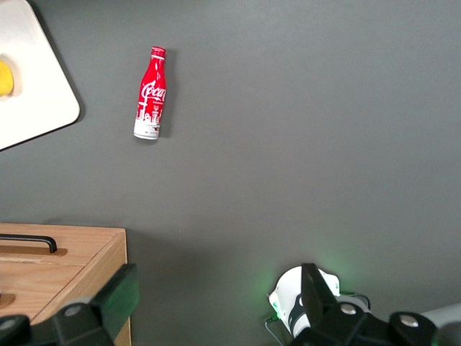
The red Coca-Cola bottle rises 4.1 cm from the tabletop.
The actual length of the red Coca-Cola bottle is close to 18.5 cm.
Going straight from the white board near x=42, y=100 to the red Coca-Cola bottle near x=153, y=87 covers 25.4 cm.
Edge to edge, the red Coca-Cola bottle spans 5.0 cm.
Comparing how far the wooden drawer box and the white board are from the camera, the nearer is the wooden drawer box.
